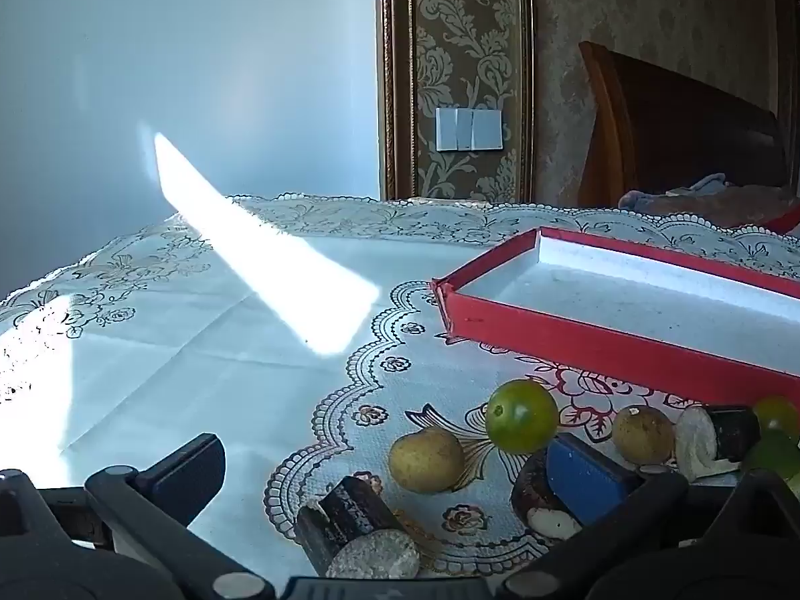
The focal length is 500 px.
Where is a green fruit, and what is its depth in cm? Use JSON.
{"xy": [521, 415], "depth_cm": 20.8}
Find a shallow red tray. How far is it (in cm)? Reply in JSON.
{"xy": [647, 341], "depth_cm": 24.5}
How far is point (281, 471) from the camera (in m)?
0.209
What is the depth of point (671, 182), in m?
1.280
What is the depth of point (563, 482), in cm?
12.7
